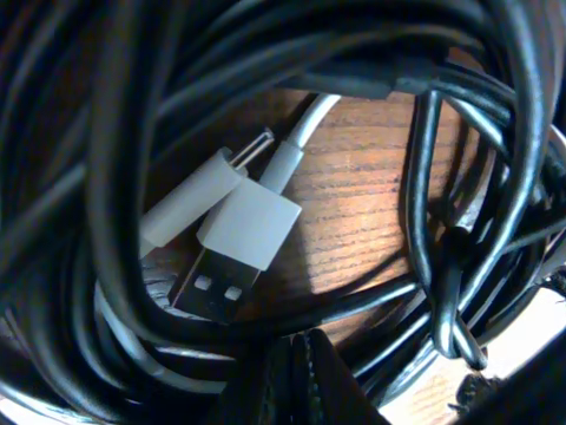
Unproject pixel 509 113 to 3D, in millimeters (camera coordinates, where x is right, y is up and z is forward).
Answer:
(42, 18, 70)

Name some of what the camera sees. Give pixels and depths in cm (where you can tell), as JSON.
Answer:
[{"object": "white cable", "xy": [293, 135]}, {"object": "smaller plug", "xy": [212, 177], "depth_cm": 6.2}, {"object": "black cables", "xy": [44, 202]}]

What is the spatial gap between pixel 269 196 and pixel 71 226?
3.1 cm

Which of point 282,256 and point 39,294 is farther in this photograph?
point 282,256

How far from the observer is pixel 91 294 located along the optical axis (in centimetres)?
6.2

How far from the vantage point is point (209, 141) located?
0.201 ft

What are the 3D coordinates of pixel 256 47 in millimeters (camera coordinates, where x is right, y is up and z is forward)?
(-3, 21, 50)

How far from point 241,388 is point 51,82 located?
55 millimetres

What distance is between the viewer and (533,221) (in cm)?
8.3

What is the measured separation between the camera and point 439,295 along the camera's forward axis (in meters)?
0.084

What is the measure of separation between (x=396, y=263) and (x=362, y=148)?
0.122 feet

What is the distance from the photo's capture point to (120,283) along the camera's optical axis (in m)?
0.052

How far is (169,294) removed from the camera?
2.76 inches

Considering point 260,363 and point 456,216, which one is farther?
point 456,216

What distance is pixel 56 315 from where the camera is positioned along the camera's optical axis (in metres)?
0.060

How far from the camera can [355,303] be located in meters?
0.092

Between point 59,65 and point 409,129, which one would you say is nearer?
point 59,65

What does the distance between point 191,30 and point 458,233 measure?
2.85 inches
